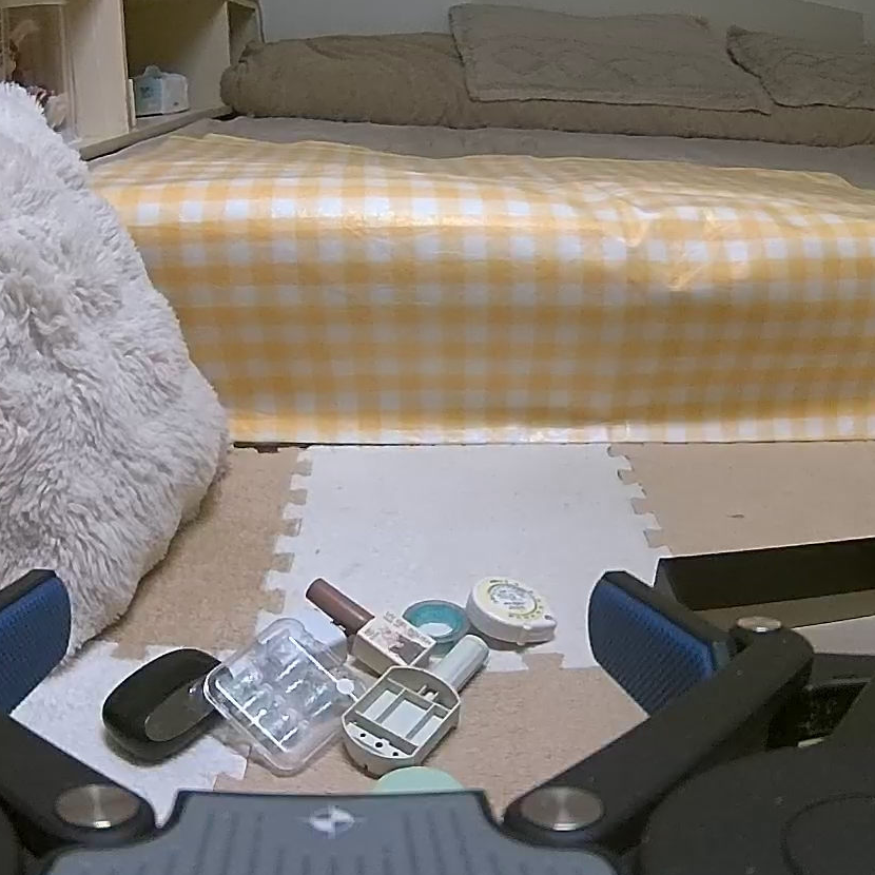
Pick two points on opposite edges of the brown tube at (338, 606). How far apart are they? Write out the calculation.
True size ≈ 4.2 cm
Opposite edges: (312, 583), (361, 626)
Apparent size = √((361 − 312)² + (626 − 583)²) = 65 px
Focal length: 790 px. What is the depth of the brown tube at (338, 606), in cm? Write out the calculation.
Distance = focal length × true size / apparent size = 790 × 4.2 / 65 = 51.0 cm
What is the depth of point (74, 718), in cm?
42.6
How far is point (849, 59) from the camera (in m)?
1.587
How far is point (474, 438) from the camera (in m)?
0.736
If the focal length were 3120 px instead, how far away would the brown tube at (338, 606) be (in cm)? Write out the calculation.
Distance = focal length × true size / apparent size = 3120 × 4.2 / 65 = 201.6 cm
